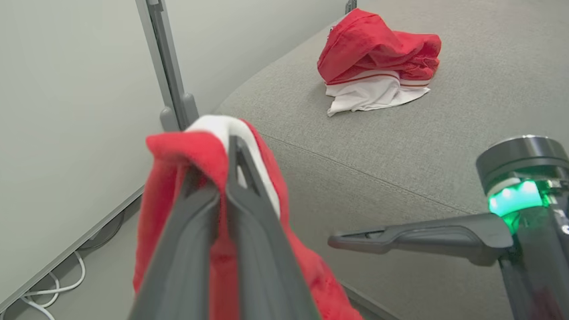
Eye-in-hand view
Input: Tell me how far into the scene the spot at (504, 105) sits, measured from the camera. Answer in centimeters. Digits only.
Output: 50.0
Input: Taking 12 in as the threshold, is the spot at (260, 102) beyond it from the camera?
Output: yes
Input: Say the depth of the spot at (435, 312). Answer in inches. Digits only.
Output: 18.3
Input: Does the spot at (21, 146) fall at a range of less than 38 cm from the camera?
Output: no
